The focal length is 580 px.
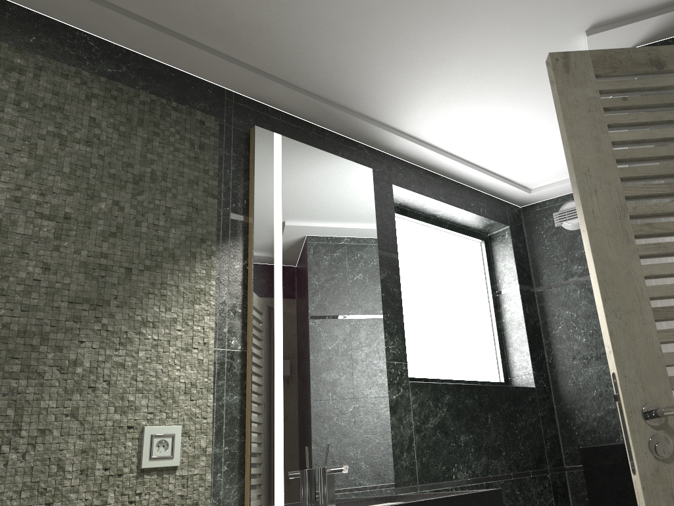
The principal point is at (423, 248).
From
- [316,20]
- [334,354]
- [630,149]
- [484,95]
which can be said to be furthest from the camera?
[484,95]

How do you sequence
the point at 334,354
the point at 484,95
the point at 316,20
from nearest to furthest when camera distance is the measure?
the point at 316,20
the point at 334,354
the point at 484,95

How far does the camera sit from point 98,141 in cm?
207

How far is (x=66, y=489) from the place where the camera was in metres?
1.68

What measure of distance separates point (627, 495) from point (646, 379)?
5.89 feet

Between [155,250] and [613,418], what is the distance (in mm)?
2669

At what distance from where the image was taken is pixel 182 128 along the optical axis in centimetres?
234

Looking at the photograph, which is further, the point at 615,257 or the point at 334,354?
the point at 334,354

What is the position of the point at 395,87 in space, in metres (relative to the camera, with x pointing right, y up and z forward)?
(-0.13, 0.76, 2.71)

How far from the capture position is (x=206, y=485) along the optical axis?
1.96 metres

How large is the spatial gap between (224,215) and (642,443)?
1740 millimetres

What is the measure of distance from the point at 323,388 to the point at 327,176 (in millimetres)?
1001

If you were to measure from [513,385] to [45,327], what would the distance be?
260 centimetres

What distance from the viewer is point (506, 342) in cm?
372

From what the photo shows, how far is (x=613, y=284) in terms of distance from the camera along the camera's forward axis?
1686 millimetres

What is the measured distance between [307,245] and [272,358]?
0.54 meters

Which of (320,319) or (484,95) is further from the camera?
(484,95)

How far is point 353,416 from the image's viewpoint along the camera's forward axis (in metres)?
2.42

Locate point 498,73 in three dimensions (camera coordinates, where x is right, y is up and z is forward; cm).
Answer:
(35, 82, 269)

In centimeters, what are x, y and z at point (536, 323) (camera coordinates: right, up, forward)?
(73, -49, 373)

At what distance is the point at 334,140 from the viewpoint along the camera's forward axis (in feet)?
9.65

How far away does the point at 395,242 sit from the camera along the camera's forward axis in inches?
119

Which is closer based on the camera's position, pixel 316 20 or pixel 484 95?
pixel 316 20
